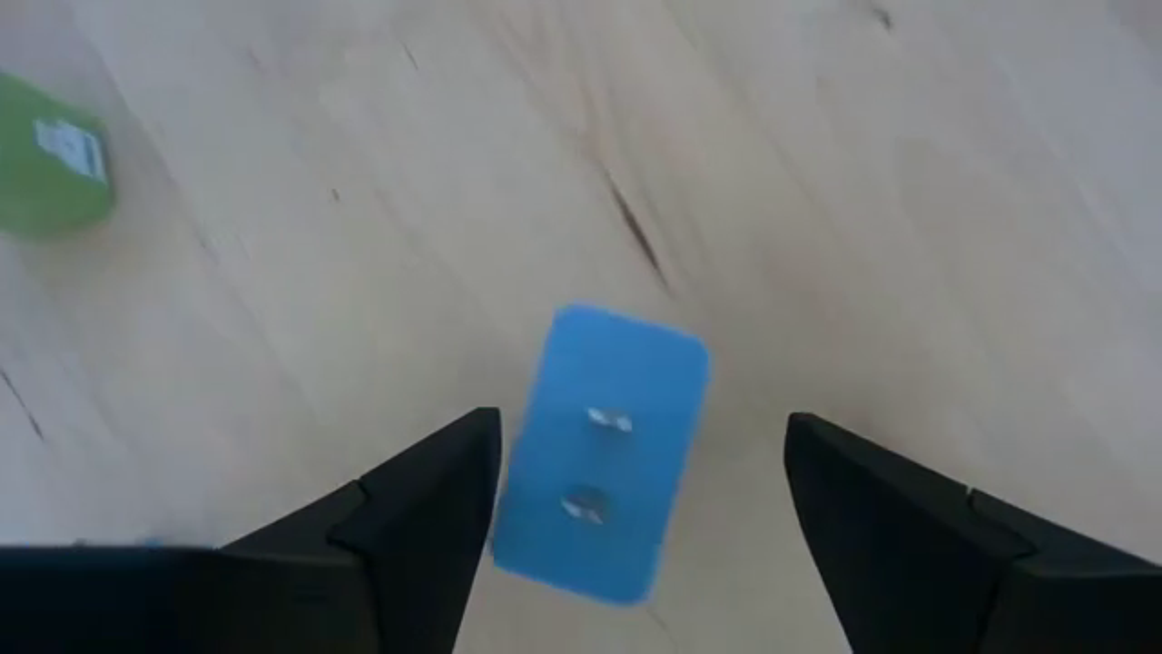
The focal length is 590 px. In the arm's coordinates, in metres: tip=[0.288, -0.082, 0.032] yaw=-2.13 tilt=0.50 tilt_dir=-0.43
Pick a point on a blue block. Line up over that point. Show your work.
Blue block: pixel (600, 451)
Where the gripper would land: (640, 435)
Gap right in the picture ≈ -0.008 m
Gap up in the picture ≈ -0.003 m
Picture right, in the arm's axes = (cos(yaw), sin(yaw)) = (cos(-2.13), sin(-2.13)) = (-0.531, -0.848)
Picture up, in the arm's axes = (-sin(yaw), cos(yaw)) = (0.848, -0.531)
Move = gap right · picture right + gap up · picture up = -0.008 · (-0.531, -0.848) + (-0.003) · (0.848, -0.531) = (0.002, 0.008) m
Goal = tip + move = (0.288, -0.082) + (0.002, 0.008) = (0.290, -0.074) m
Length of the move = √(0.002² + 0.008²) = 0.008 m
Lined up before moving (within 0.02 m)? 0.008 < 0.02, so yes
